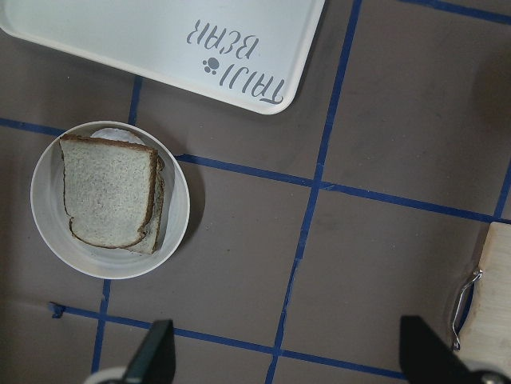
> How far must the jaws travel forward to reach the level of the plate at [48, 233] in centimetres? Digits only.
31.4
> How far does the plate at [48, 233] sit to either side of the jaws in centimetres? Digits only. Use signs: + is right.
-28.2
